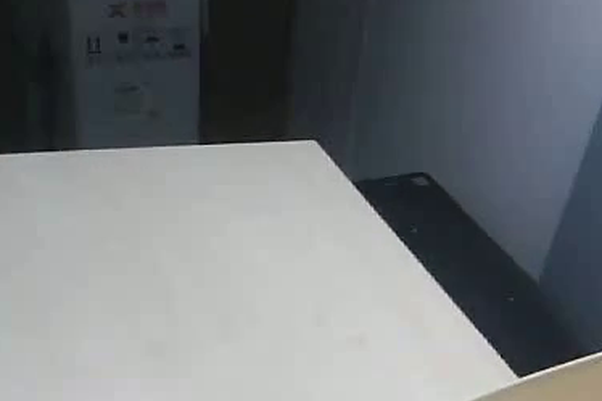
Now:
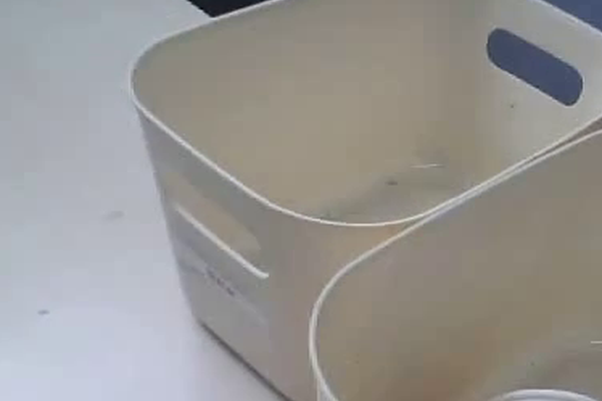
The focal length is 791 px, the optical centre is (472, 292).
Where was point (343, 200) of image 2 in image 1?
out of view
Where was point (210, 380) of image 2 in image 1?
out of view
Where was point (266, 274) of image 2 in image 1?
out of view
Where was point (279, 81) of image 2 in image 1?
out of view
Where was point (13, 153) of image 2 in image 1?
out of view
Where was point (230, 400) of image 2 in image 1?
out of view
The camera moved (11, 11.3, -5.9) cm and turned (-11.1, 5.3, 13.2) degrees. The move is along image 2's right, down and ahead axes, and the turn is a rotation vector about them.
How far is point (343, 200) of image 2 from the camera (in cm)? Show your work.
Match in image 1: out of view, so can't triangulate
Depth ≈ 53.1 cm
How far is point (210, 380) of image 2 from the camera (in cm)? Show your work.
Match in image 1: out of view, so can't triangulate
Depth ≈ 42.1 cm
